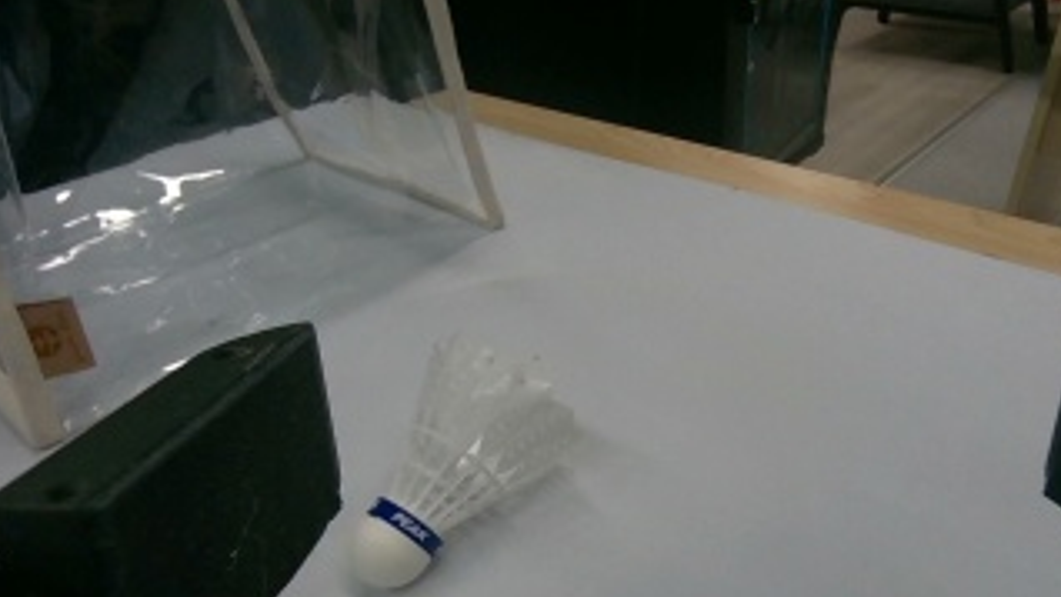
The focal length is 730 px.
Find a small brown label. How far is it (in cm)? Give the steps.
Location: (58, 338)
Opposite edges: (43, 300), (70, 372)
Apparent size = sqrt((70 - 43)^2 + (372 - 300)^2) = 77 px
Actual size: about 3.0 cm
Distance = focal length * actual size / apparent size = 730 * 3.0 / 77 = 28.4 cm
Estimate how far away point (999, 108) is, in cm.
259.9
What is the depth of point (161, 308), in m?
0.376
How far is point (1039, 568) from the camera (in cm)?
23.3
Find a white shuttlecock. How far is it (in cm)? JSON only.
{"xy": [455, 465], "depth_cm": 25.4}
